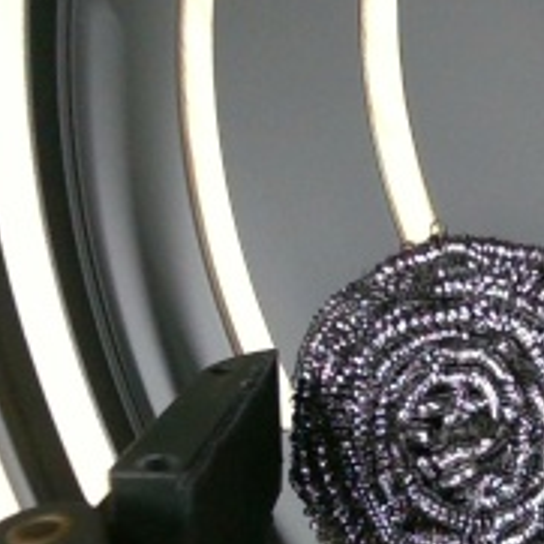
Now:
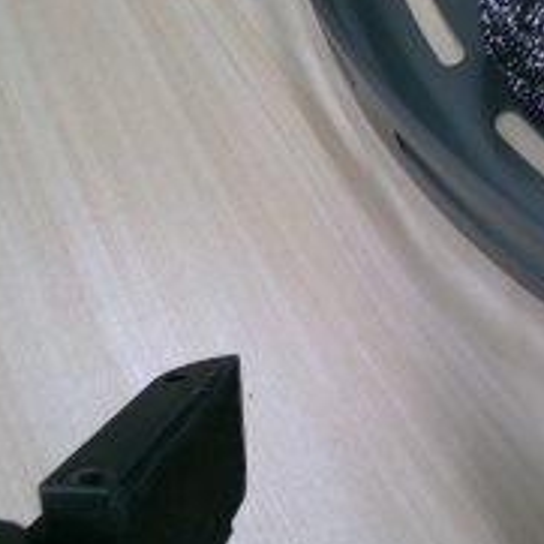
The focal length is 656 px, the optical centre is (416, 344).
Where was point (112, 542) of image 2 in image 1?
on the gripper
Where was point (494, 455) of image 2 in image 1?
out of view
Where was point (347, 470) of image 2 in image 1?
out of view
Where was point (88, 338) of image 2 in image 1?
out of view
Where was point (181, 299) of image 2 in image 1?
out of view
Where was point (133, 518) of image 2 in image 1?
on the gripper
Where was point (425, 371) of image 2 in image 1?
out of view
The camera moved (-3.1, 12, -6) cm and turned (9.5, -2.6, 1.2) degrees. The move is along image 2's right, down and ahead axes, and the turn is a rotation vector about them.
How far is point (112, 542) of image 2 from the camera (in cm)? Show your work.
Match in image 1: it moves with the camera, so can't triangulate
Depth ≈ 6.4 cm
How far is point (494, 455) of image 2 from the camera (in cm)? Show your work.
Match in image 1: out of view, so can't triangulate
Depth ≈ 16.4 cm
